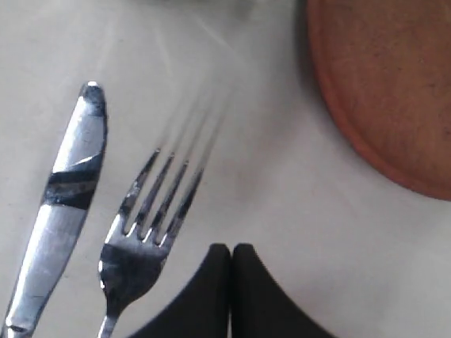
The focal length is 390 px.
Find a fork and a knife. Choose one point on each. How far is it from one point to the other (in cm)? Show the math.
Fork: pixel (135, 253), depth ≈ 15.9 cm
Knife: pixel (70, 187), depth ≈ 14.9 cm
Offset in the image plane ≈ 3.5 cm
Depth offset = 15.9 - 14.9 = 1.0 cm
Straight-line distance = √(offset in the image plane² + depth offset²) = √(3.5² + 1.0²) = 3.6 cm
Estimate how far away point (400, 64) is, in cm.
15.0
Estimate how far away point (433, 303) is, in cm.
18.4
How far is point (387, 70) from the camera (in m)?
0.150
